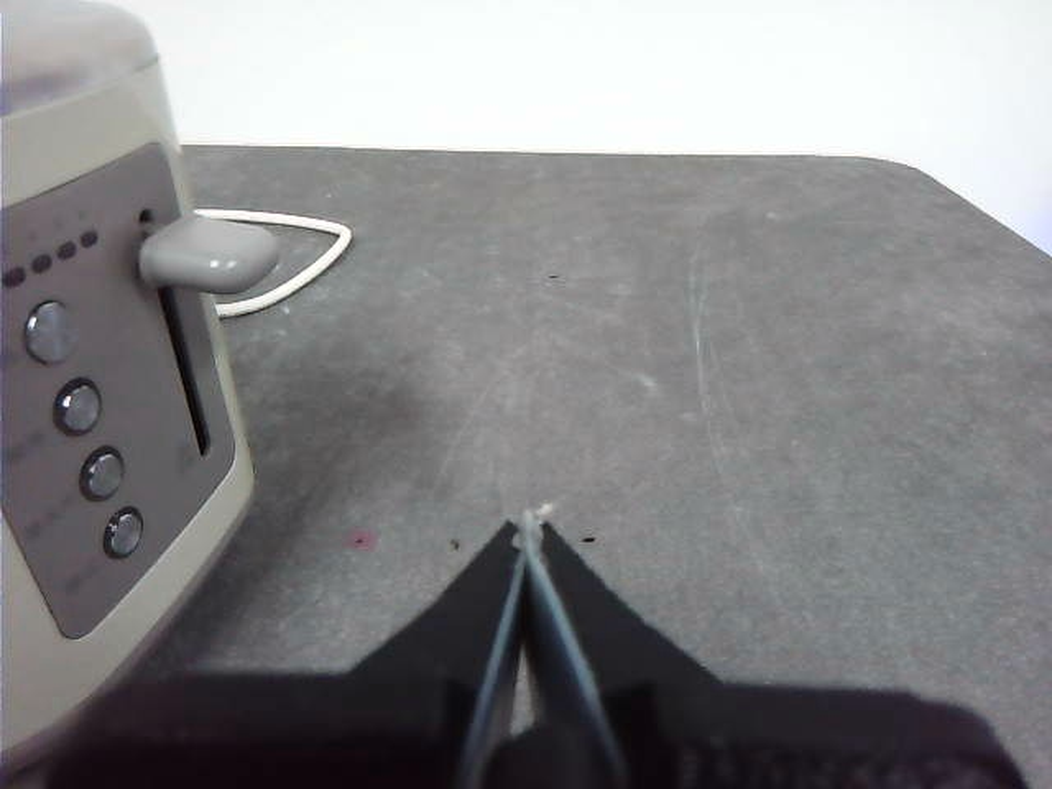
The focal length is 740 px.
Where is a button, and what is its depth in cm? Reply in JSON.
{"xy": [50, 327], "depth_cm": 17.0}
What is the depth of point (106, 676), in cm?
20.5
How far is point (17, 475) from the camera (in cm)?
16.8
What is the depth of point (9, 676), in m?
0.179
